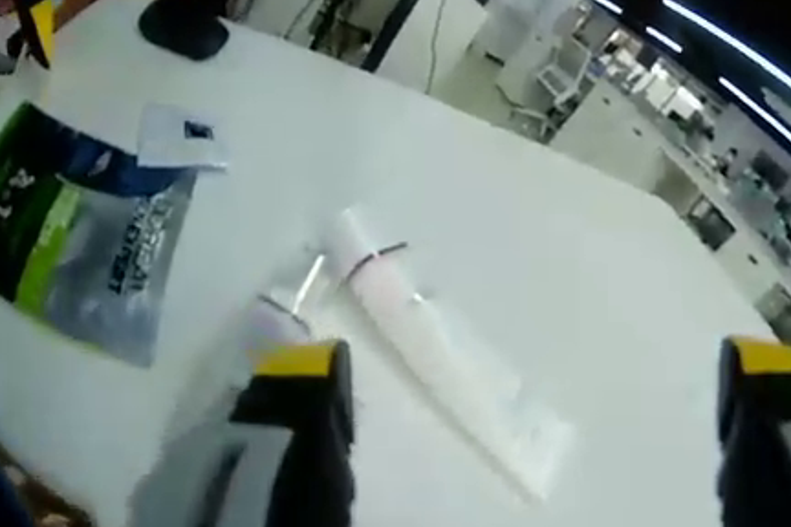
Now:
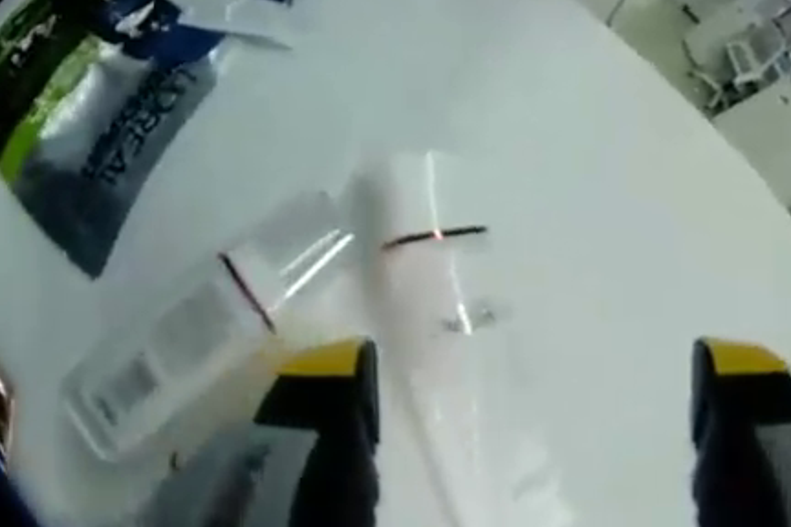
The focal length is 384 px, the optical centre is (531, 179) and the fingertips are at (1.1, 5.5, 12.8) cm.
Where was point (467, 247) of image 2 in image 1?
[401, 258]
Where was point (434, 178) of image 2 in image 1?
[356, 219]
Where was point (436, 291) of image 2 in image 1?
[390, 290]
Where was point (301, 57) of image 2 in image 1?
[238, 173]
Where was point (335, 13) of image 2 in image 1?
[247, 137]
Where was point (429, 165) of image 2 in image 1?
[349, 213]
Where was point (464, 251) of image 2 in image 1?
[400, 261]
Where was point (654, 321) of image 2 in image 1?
[577, 286]
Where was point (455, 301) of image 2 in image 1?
[407, 294]
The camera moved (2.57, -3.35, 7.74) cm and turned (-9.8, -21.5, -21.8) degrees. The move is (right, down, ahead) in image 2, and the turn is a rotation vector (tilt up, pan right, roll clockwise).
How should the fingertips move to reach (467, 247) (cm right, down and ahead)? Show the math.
In image 1: (401, 258)
Lens distortion: small
Corrected for the turn = (401, 258) rotated by (9.8, 21.5, 21.8) degrees = (541, 166)
Parallax in y = 166 - 247 = -81 px
Pixels from centre = 166 - 179 = -13 px
Depth = (focal length × move down - pixels from centre × move ahead) / parallax = (384 × (-3.35) - (-13) × 7.74) / (-81) = (-1286.4 - (-100.62)) / (-81) = -1185.78 / (-81) = 14.6 cm
Right of the camera = (x - centre x) × depth / focal length = (467 - 531) × 14.6 / 384 = -2.4 cm
Down from the camera = (y - centre y) × depth / focal length = (247 - 179) × 14.6 / 384 = 2.6 cm
From the fingertips = (right, down, depth) - fingertips = (-2.4, 2.6, 14.6) - (1.1, 5.5, 12.8) = (-3.5, -2.9, 1.8) cm
Would the fingertips close on that exact spot? no
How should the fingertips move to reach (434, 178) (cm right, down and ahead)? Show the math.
In image 1: (356, 219)
Lens distortion: too large to triangulate
Estimated depth ≈ 14.7 cm
Right of the camera = (x - centre x) × depth / focal length = (434 - 531) × 14.7 / 384 = -3.7 cm
Down from the camera = (y - centre y) × depth / focal length = (178 - 179) × 14.7 / 384 = 0.0 cm
From the fingertips = (right, down, depth) - fingertips = (-3.7, 0.0, 14.7) - (1.1, 5.5, 12.8) = (-4.8, -5.5, 1.9) cm
Would the fingertips close on that exact spot? no
